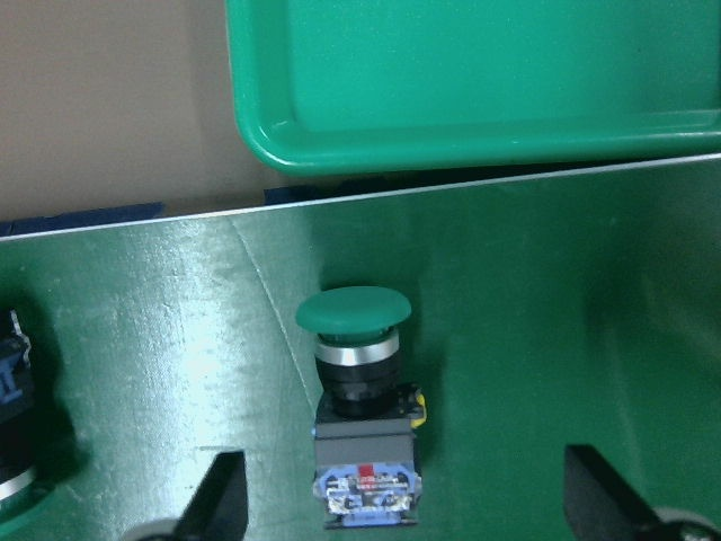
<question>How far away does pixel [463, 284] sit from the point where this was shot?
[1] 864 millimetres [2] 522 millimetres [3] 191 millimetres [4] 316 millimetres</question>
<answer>3</answer>
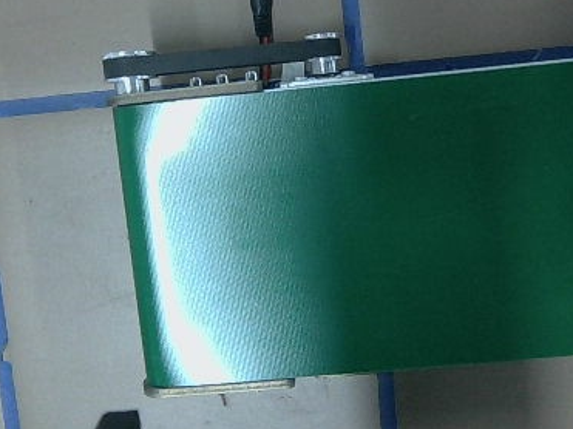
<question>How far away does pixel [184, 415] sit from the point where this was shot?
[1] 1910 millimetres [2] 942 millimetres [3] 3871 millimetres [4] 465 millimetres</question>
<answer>4</answer>
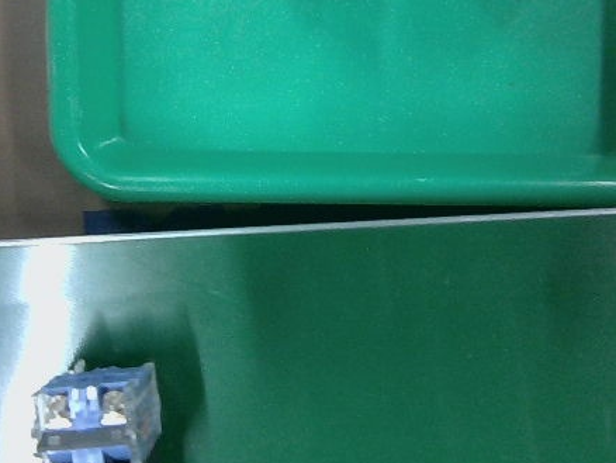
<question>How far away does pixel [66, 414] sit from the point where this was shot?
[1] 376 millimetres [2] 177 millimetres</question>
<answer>2</answer>
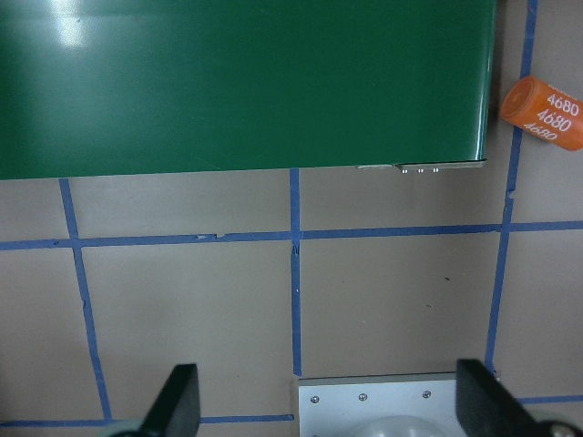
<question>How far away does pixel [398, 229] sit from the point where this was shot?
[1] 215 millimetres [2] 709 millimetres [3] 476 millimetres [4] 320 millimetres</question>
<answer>3</answer>
